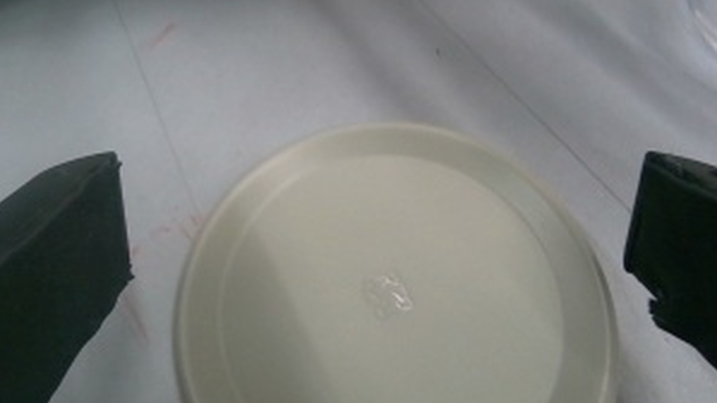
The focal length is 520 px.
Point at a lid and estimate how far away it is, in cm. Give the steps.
Location: (394, 303)
Edge pixels: (185, 277), (600, 277)
Span in pixels = 600 - 185 = 415 px
Physical span ~ 9.4 cm
Depth = focal length * physical span / span in pixels = 520 * 9.4 / 415 = 11.8 cm
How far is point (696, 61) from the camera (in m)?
0.150
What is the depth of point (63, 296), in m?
0.069
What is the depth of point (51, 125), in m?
0.156
